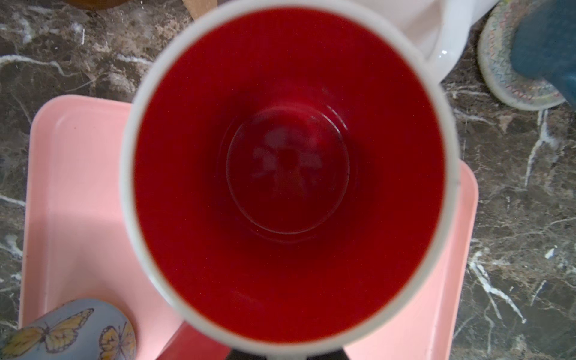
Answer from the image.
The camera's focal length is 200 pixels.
* **depth at the surface at column 474, row 116 (centimeters):** 19
* **the surface at column 439, row 19 depth from viewpoint (centimeters):** 11
* **nearest pick (the surface at column 472, row 285, the surface at column 321, row 331):** surface at column 321, row 331
* **distance between the surface at column 439, row 19 and the surface at column 456, row 91 (centimeters):** 10
* **the surface at column 456, row 91 depth (centimeters):** 19
